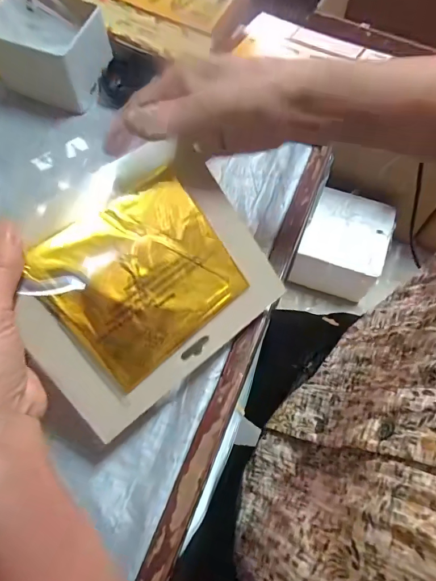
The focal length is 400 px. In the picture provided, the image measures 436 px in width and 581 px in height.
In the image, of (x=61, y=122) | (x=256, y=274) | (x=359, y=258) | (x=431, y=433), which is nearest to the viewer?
(x=431, y=433)

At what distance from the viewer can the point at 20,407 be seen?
0.735 feet

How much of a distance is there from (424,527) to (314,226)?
97.3 cm

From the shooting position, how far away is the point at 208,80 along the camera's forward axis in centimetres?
28.8

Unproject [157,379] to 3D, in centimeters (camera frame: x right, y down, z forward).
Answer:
(-4.7, 7.0, 31.2)

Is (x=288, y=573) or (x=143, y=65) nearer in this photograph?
(x=288, y=573)

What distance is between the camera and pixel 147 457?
0.34 metres

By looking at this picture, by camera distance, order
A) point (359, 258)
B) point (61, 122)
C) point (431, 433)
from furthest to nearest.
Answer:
point (359, 258)
point (61, 122)
point (431, 433)

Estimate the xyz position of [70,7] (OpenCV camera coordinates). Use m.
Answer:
(-0.175, -0.335, 0.487)

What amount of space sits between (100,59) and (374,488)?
54.0 centimetres

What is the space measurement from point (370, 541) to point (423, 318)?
0.515ft

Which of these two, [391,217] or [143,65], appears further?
[391,217]

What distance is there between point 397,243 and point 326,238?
0.874 ft

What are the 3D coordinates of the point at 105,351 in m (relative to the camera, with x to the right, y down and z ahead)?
(-0.081, 0.045, 0.289)

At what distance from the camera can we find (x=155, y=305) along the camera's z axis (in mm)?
302

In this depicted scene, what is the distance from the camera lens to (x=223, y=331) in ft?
1.09

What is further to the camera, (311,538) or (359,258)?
(359,258)

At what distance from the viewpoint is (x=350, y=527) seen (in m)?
0.23

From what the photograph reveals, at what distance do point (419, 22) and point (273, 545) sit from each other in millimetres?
1543

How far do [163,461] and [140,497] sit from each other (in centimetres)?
3.4

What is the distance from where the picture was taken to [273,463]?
0.36 meters

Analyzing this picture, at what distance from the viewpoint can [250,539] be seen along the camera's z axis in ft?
1.07

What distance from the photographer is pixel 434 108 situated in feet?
1.02
